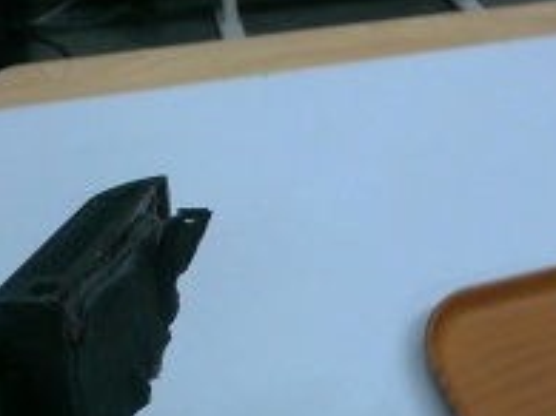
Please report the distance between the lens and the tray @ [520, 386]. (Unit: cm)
25 cm.

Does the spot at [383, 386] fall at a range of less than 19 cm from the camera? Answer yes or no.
No.

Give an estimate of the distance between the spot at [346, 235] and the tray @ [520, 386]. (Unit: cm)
12 cm.

